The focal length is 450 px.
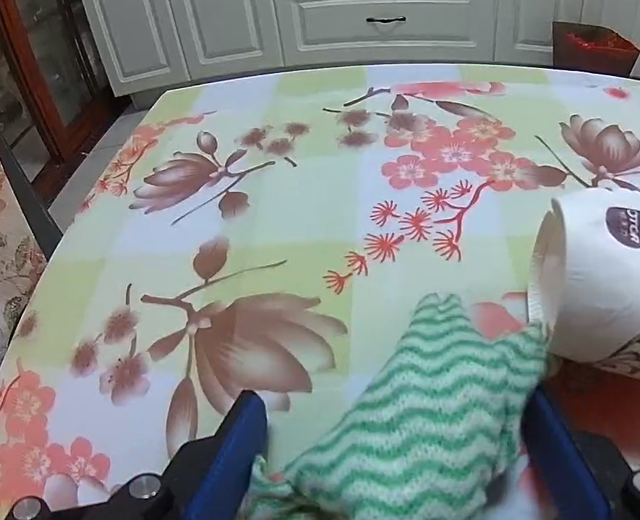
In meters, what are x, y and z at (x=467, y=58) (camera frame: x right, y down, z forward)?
(0.477, -0.699, 1.356)

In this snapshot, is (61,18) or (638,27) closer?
(638,27)

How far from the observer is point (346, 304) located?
5.95 inches

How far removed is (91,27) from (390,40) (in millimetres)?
1159

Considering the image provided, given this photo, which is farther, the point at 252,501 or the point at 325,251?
the point at 325,251

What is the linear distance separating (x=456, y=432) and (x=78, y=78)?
6.992ft

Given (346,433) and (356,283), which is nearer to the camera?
(346,433)

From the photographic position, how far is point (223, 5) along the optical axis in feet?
4.404

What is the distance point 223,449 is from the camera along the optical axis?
93 millimetres

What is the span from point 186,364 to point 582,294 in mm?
124

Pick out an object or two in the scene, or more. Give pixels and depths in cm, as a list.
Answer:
- crumpled green-and-white zigzag-knit cloth (418, 461): 8.0 cm
- glossy floral oilcloth (267, 215): 18.9 cm

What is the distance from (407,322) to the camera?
0.465 ft

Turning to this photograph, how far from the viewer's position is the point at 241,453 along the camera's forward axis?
0.102 m

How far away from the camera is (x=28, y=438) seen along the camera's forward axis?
0.135m

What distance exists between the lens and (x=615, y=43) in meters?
1.094

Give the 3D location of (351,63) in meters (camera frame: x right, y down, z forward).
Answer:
(0.091, -0.685, 1.451)

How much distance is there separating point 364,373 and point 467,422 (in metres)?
0.050

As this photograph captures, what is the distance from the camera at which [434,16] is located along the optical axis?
50.00 inches
